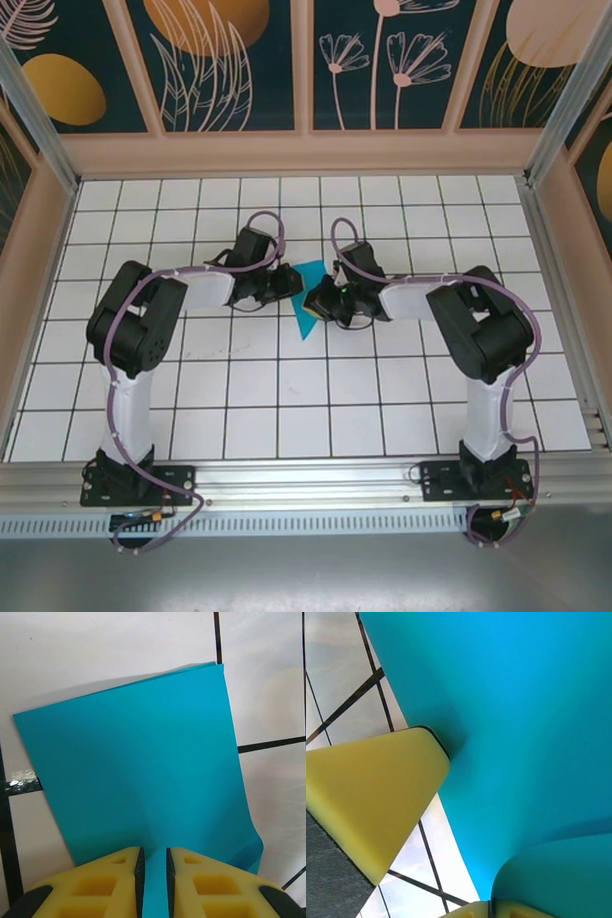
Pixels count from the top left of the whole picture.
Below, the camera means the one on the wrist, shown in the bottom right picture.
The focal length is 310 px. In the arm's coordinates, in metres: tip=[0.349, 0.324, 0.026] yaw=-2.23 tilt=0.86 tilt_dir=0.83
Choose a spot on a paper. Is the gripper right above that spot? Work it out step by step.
Paper: pixel (587, 729)
Where the gripper would land: (520, 899)
Error right in the image ≈ 0.019 m
Error up in the image ≈ 0.057 m
Image right, in the arm's axes = (cos(yaw), sin(yaw)) = (cos(-2.23), sin(-2.23)) = (-0.612, -0.790)
Image up, in the arm's axes = (-sin(yaw), cos(yaw)) = (0.790, -0.612)
Move = error right · image right + error up · image up = 0.019 · (-0.612, -0.790) + 0.057 · (0.790, -0.612) = (0.033, -0.050) m
New position = tip + move = (0.349, 0.324) + (0.033, -0.050) = (0.382, 0.274) m
Length of the move = √(0.033² + (-0.050)²) = 0.060 m
Lined up (within 0.02 m)? 0.060 ≥ 0.02, so no
